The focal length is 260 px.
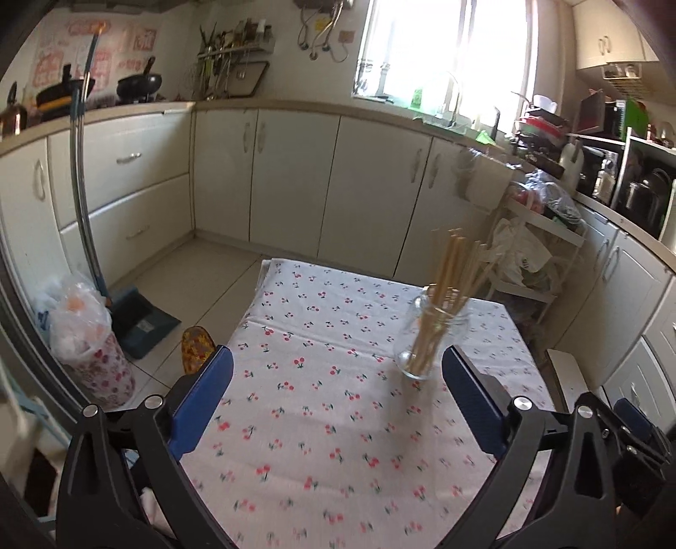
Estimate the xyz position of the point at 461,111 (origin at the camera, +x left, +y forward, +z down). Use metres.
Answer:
(-0.772, 1.233, -1.007)

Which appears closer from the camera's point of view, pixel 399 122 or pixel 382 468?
pixel 382 468

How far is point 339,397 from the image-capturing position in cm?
28.8

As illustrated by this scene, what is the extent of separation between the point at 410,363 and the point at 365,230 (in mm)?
864

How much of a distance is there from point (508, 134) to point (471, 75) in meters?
0.441

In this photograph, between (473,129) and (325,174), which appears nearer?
(325,174)

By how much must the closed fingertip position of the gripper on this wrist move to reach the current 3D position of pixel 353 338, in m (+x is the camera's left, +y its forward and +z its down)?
(-0.027, 0.248, 0.060)

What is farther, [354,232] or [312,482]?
[354,232]

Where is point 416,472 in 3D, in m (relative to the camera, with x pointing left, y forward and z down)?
(-0.087, 0.210, 0.212)

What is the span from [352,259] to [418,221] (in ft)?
1.150

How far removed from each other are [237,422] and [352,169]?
98.5cm

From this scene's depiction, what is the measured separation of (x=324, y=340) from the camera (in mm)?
364

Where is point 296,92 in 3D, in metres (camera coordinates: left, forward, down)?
(0.240, 1.298, -1.115)

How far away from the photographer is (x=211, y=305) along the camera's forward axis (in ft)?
3.164

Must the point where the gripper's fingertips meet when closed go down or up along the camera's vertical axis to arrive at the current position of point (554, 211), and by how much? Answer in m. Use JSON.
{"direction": "up", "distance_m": 0.261}

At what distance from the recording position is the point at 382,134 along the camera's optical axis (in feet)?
2.966

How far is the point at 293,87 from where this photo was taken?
1281mm

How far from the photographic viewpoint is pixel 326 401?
11.02 inches

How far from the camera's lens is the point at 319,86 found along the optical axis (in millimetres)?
1264

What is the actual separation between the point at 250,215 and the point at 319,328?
985 millimetres

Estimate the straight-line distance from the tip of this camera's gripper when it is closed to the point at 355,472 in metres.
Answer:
0.184

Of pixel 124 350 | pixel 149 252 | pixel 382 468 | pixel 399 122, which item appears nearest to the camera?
pixel 382 468

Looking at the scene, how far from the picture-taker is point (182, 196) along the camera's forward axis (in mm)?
1135

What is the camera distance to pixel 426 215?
1.025 metres

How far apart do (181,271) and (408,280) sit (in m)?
1.087

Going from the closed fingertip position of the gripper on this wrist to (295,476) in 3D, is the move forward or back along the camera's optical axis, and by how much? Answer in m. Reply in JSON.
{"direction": "forward", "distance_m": 0.063}

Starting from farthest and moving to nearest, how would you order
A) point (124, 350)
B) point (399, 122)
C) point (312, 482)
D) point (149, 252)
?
1. point (149, 252)
2. point (399, 122)
3. point (124, 350)
4. point (312, 482)
